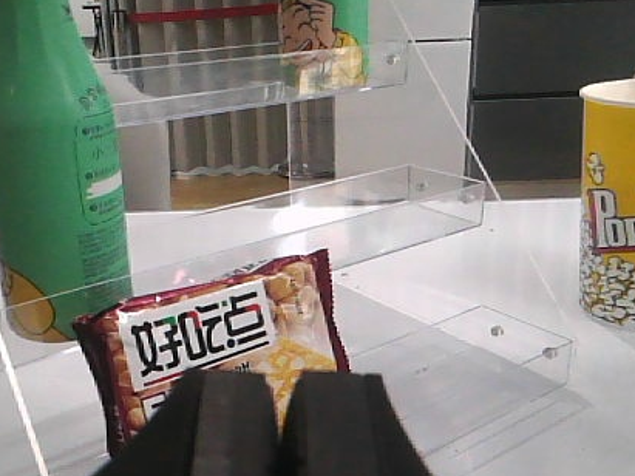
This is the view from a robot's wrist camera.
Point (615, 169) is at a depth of 563 mm.
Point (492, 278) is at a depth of 710 mm.
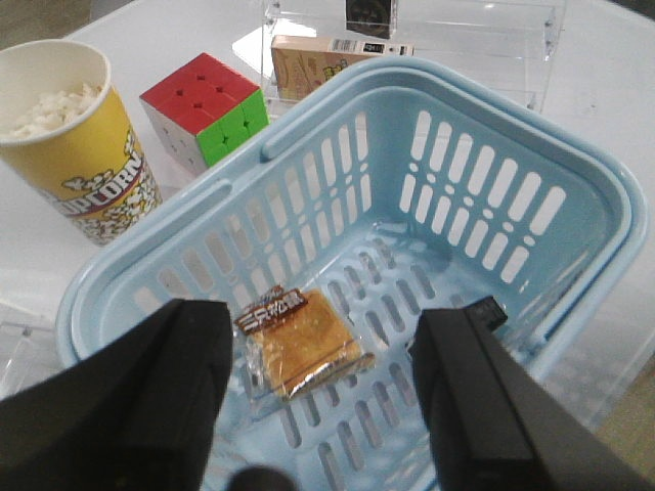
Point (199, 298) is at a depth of 370 mm.
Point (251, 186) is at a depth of 344 mm.
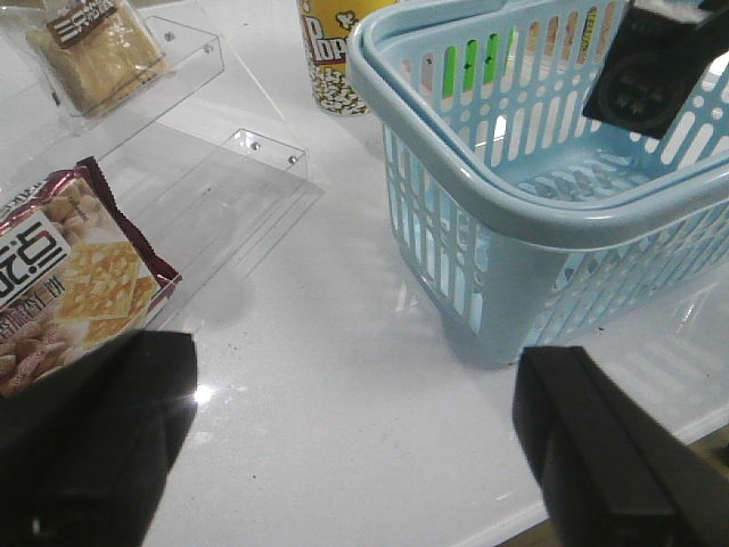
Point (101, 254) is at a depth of 381 mm.
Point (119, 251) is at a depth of 391 mm.
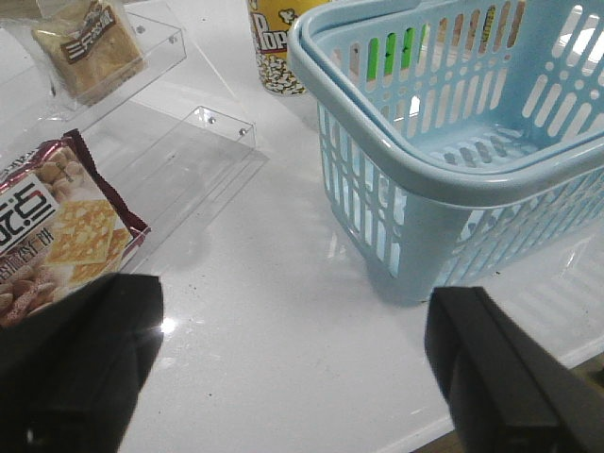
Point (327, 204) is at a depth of 487 mm.
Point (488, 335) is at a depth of 88 mm.
